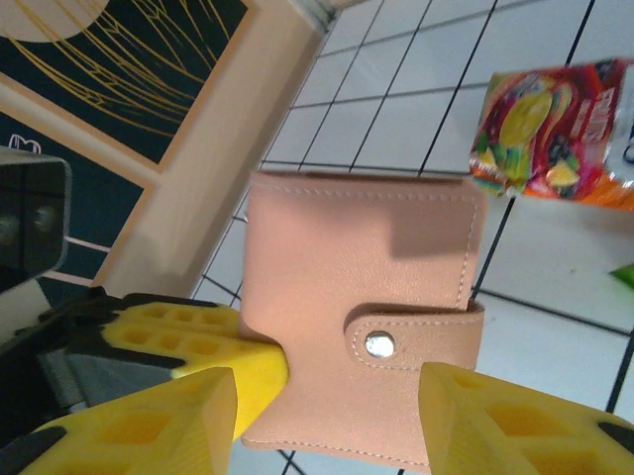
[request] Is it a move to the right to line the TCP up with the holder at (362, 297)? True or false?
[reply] True.
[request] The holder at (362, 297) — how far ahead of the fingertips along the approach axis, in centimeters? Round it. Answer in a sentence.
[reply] The forward distance from the fingertips along the gripper's pointing direction to the holder at (362, 297) is 4 centimeters.
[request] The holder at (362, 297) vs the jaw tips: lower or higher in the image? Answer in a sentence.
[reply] In the image, the holder at (362, 297) appears higher than the jaw tips.
